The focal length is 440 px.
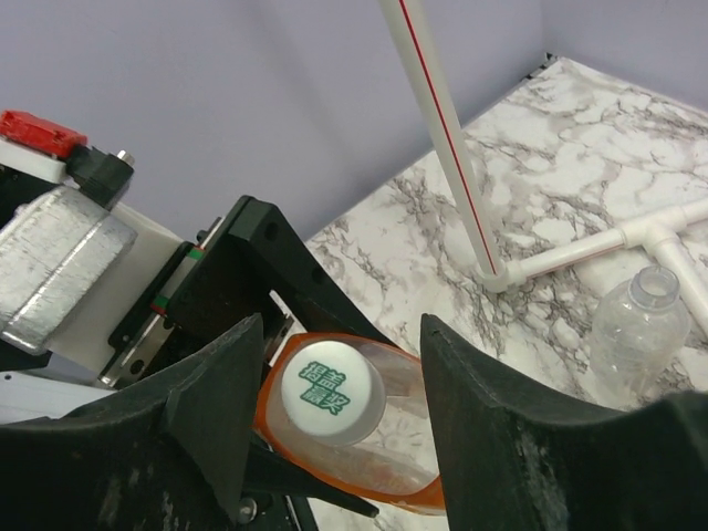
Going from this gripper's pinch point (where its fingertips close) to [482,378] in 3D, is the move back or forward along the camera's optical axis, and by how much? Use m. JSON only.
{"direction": "back", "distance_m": 0.061}

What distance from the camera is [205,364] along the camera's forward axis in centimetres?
10.0

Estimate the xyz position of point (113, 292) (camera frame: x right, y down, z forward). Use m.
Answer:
(-0.089, 0.009, 0.156)

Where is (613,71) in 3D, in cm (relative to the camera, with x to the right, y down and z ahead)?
(40.4, -31.1, 67.6)

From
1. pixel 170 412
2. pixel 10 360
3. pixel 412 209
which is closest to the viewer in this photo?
pixel 170 412

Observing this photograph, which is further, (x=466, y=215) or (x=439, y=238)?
(x=439, y=238)

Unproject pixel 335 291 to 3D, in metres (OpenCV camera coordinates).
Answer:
(-0.010, 0.011, 0.205)

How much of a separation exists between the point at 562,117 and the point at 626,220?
236 mm

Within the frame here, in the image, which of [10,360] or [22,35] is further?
[22,35]

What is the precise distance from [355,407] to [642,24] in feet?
2.318

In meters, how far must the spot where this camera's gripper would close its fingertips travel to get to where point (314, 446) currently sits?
0.057

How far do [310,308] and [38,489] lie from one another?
0.497ft

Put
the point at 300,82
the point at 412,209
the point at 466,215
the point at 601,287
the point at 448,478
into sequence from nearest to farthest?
1. the point at 448,478
2. the point at 466,215
3. the point at 601,287
4. the point at 300,82
5. the point at 412,209

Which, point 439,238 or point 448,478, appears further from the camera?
point 439,238

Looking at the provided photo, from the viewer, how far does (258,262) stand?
188 millimetres

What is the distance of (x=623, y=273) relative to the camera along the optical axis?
50.8 cm

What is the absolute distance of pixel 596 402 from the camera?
1.481ft

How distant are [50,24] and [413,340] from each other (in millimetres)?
543

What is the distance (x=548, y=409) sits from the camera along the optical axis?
6.8 cm

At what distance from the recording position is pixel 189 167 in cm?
61.2

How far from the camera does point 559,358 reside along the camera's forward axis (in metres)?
0.489

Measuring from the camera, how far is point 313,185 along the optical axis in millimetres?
729

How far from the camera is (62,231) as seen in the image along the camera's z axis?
4.52 inches

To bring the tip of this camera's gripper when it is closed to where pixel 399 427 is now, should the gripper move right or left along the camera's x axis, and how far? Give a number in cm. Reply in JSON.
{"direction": "right", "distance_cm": 2.3}

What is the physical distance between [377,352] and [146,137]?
1.677ft

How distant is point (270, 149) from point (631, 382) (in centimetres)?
54.2

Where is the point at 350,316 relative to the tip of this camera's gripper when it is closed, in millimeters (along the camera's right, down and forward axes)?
(2, 3, 56)
